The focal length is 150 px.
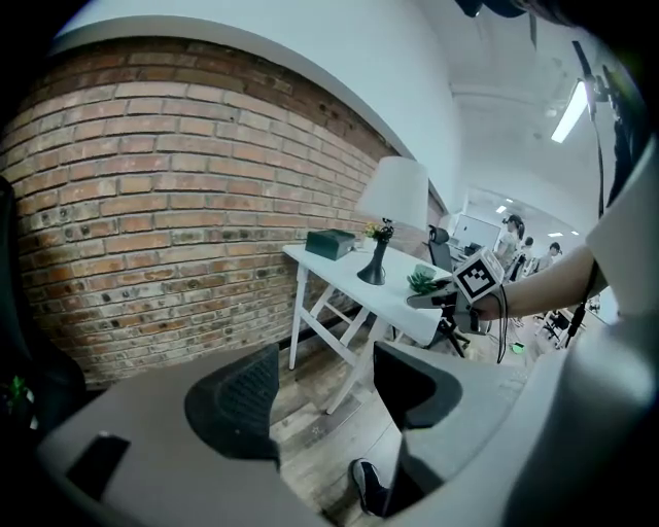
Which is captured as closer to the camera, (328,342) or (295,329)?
(328,342)

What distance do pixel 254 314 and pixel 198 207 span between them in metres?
0.558

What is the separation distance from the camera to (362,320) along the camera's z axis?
0.521m

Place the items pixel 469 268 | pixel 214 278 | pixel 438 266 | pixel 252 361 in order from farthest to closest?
pixel 438 266
pixel 214 278
pixel 469 268
pixel 252 361

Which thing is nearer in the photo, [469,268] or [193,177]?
[469,268]

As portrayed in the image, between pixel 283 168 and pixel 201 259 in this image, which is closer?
pixel 201 259

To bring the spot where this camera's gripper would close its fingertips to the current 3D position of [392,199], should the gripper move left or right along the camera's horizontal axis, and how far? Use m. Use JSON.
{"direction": "right", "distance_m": 0.147}

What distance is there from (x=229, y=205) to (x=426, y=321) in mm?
709

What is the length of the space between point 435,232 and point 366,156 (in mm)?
985

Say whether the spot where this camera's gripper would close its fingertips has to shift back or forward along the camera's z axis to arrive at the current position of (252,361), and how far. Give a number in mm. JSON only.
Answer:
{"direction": "back", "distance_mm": 46}

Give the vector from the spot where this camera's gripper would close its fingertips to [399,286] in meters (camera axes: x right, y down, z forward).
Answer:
(0.230, 0.020, 0.402)

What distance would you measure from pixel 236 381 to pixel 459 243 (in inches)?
210.78

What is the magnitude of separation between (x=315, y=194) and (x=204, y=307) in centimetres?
70.5

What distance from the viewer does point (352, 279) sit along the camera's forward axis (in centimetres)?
49.3

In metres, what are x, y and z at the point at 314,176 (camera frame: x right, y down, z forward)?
(-0.069, -0.406, 0.658)

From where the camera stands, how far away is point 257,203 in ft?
1.791

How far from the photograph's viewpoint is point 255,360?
0.217 feet

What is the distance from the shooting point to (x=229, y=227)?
1.671ft

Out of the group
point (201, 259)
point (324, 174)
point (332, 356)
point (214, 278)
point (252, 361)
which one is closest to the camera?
point (252, 361)

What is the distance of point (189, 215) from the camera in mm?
401

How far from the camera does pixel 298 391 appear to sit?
758 mm

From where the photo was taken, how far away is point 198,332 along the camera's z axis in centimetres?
55.6

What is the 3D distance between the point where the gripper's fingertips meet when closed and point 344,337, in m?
0.462

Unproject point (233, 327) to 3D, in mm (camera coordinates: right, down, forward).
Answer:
(-481, 312, 683)

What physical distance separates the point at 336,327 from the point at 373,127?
144.2 centimetres

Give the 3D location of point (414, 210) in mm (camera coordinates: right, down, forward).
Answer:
(210, -137, 352)

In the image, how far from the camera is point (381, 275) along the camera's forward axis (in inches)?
19.81
